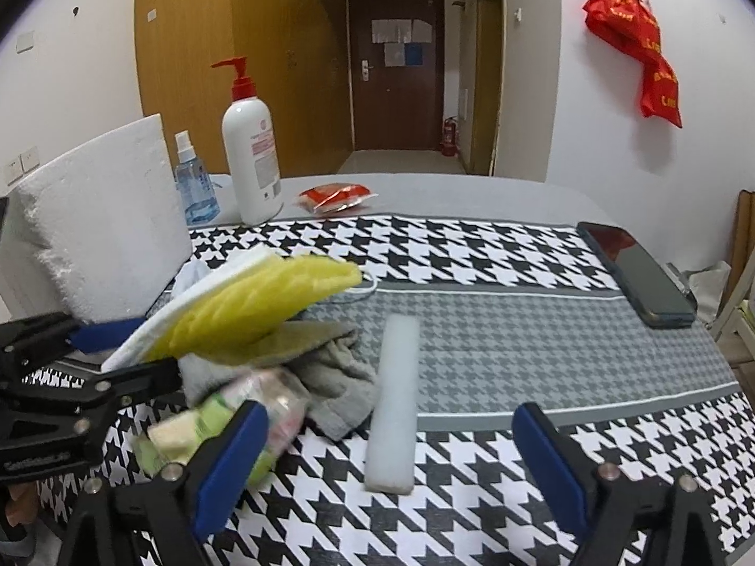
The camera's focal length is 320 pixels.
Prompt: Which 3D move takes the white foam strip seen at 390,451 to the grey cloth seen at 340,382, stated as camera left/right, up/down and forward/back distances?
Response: 2.4 centimeters left, 2.8 centimeters up, 1.9 centimeters forward

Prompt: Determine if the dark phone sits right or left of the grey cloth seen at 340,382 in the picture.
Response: Right

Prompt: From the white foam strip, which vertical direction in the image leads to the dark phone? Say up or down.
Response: Up

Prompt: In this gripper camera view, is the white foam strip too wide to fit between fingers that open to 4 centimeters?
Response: No

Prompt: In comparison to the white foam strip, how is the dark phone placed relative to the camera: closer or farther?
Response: Farther

